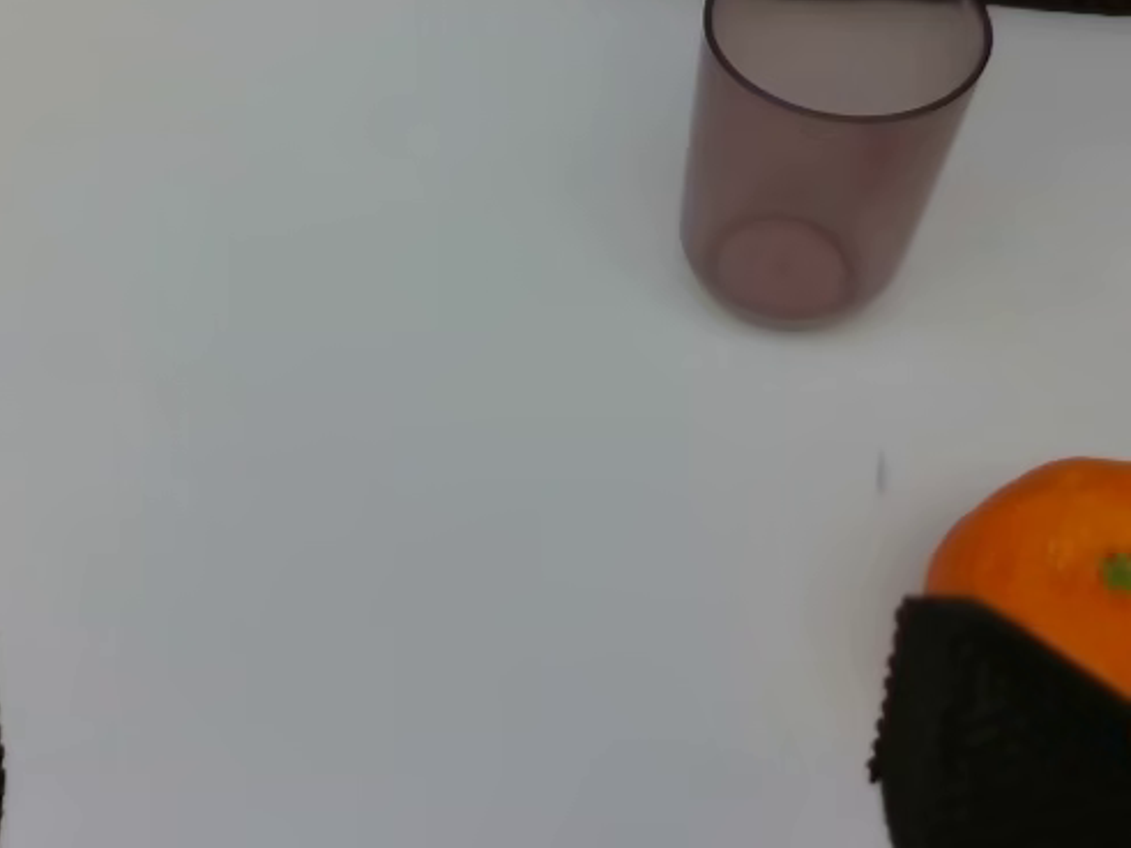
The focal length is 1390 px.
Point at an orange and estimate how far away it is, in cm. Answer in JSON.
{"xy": [1042, 554], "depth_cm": 28.7}
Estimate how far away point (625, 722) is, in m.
0.332
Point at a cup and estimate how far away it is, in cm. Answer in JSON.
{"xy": [846, 47], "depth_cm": 36.5}
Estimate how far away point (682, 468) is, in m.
0.370
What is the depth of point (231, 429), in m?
0.382
